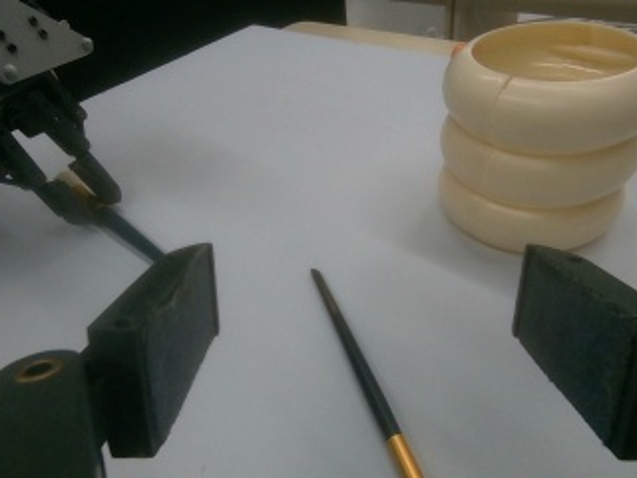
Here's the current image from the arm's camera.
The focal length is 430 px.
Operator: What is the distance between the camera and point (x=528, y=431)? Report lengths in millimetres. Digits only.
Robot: 174
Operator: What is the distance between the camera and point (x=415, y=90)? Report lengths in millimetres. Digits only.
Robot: 418
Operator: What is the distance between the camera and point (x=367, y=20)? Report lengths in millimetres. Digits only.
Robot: 2268
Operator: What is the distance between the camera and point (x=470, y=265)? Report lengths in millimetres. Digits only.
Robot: 245
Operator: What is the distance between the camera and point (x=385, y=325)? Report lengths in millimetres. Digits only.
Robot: 223
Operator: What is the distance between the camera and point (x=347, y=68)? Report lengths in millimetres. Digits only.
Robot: 480
